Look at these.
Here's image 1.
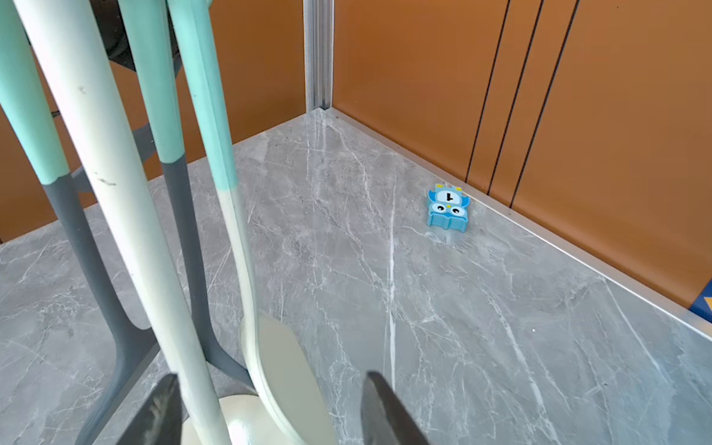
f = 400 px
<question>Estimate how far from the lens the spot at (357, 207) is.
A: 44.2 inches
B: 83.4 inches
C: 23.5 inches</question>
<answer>C</answer>
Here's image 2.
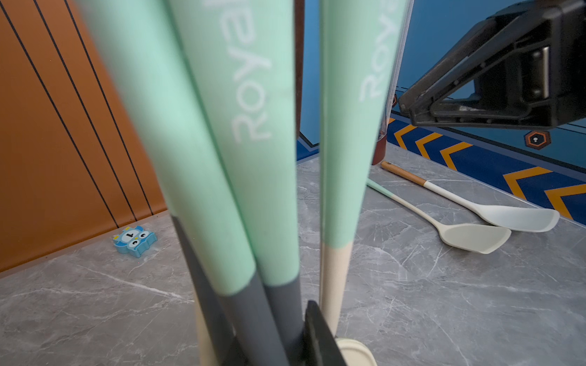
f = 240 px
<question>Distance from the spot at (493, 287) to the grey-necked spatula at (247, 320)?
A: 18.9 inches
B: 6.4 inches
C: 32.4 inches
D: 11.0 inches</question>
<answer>A</answer>
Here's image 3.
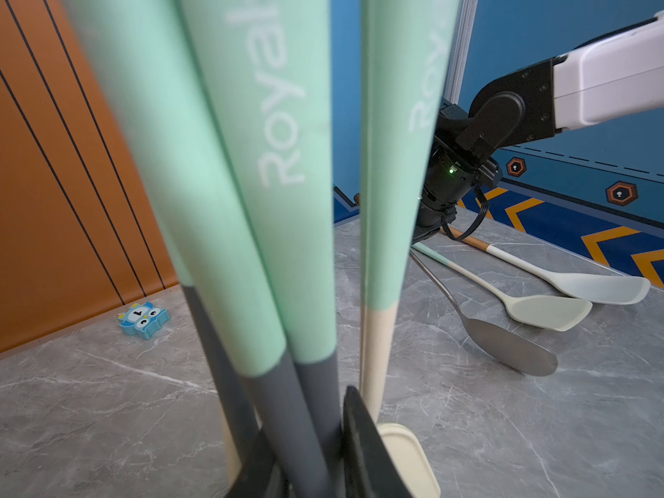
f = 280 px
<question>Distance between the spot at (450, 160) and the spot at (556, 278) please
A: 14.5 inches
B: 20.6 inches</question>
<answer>A</answer>
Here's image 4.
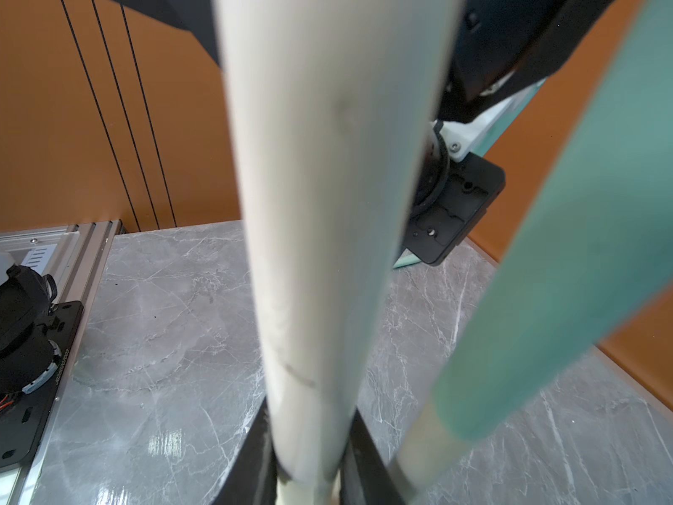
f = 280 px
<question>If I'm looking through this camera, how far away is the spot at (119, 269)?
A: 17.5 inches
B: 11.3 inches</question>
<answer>A</answer>
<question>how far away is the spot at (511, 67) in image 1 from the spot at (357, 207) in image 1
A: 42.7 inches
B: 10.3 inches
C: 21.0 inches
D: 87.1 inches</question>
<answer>B</answer>
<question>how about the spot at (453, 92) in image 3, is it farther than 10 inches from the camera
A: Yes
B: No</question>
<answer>A</answer>
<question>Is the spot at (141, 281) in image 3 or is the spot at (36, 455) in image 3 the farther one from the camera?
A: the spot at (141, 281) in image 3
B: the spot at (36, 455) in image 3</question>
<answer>A</answer>
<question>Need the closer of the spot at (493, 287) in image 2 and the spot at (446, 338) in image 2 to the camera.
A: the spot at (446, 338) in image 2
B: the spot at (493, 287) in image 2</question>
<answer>A</answer>
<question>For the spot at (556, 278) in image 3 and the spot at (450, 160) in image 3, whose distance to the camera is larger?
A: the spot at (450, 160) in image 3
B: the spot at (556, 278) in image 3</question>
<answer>B</answer>
